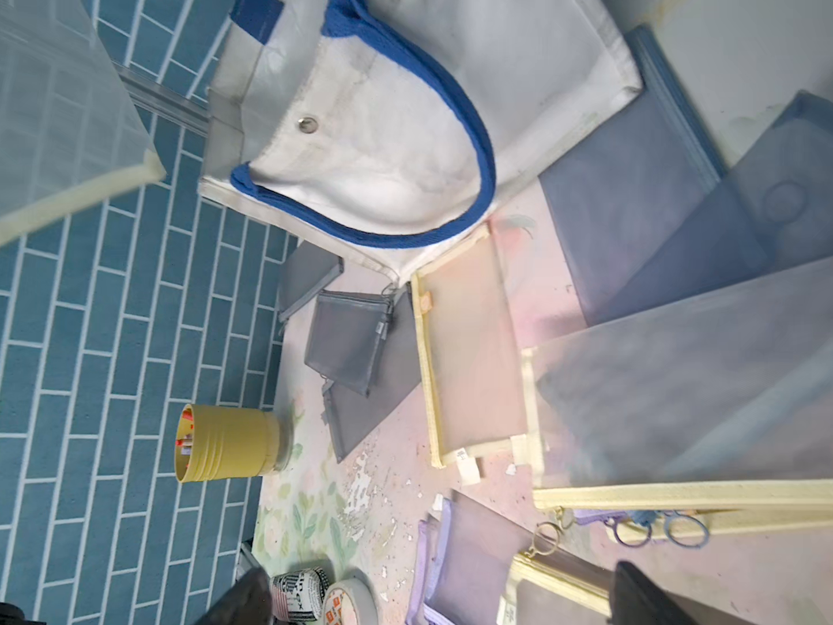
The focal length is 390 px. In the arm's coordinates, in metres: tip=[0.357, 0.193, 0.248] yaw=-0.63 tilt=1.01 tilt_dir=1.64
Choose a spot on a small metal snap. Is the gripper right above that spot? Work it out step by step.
Small metal snap: at (309, 125)
Where the gripper would land: (686, 510)
Error right in the picture ≈ -0.132 m
Error up in the picture ≈ 0.223 m
Picture right, in the arm's axes = (cos(yaw), sin(yaw)) = (cos(-0.63), sin(-0.63)) = (0.808, -0.589)
Picture up, in the arm's axes = (-sin(yaw), cos(yaw)) = (0.589, 0.808)
Move = error right × picture right + error up × picture up = -0.132 × (0.808, -0.589) + 0.223 × (0.589, 0.808) = (0.025, 0.258) m
New position = tip + move = (0.357, 0.193) + (0.025, 0.258) = (0.382, 0.451) m
Distance to move = √(0.025² + 0.258²) = 0.259 m
Lined up (within 0.02 m)? 0.259 ≥ 0.02, so no
